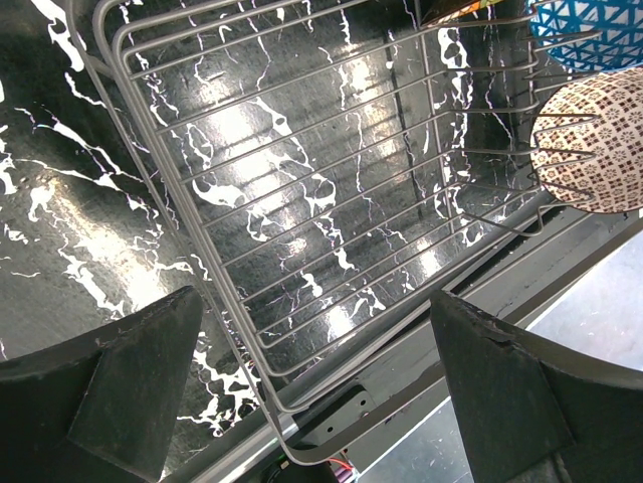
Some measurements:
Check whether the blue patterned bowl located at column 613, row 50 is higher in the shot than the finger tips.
Yes.
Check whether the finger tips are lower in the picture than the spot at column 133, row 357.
No.
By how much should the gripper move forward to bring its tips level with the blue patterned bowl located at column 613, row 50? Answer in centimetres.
I'd say 22.2 cm.
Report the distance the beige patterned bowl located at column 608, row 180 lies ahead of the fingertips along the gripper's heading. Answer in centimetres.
19.1 cm forward.
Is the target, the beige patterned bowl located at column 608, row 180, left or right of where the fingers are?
Right, no doubt.
